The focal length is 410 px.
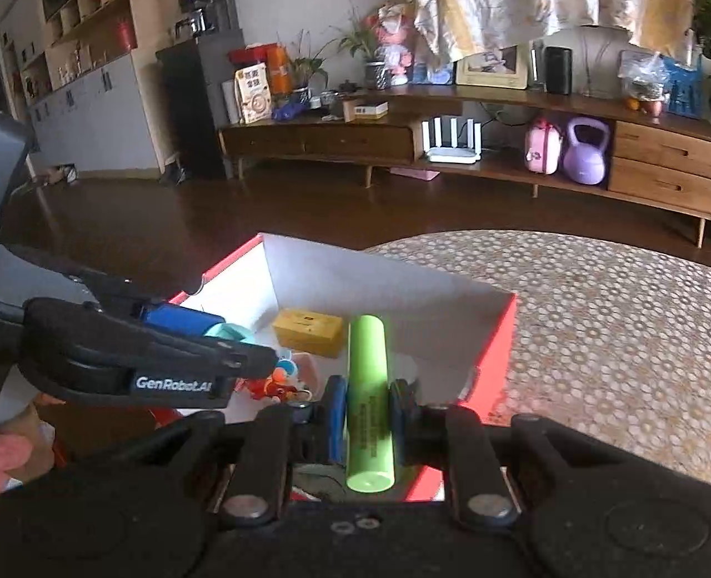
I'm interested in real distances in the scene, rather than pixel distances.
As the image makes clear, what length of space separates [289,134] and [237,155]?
43.5 cm

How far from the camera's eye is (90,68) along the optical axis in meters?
2.578

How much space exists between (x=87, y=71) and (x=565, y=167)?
340.3 cm

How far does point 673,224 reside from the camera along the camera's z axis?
1.403 meters

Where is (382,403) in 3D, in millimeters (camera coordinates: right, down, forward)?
(8, 35, 125)

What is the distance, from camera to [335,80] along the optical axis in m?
2.008

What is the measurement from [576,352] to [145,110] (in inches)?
112.69

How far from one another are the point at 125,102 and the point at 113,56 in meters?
0.470

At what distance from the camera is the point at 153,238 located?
1912mm

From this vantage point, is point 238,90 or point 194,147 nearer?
point 238,90

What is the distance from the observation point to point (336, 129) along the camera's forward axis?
1815 mm

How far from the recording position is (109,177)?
3003mm

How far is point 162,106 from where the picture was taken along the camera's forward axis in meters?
2.419

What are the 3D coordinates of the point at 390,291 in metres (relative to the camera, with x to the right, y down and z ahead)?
(0.032, 0.002, 0.377)

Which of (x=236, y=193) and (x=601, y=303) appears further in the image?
(x=236, y=193)

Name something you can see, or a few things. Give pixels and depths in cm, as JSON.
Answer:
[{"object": "green cylinder", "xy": [370, 400], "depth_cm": 12.5}]

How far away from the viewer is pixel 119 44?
2219mm

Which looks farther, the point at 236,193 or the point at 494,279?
the point at 236,193
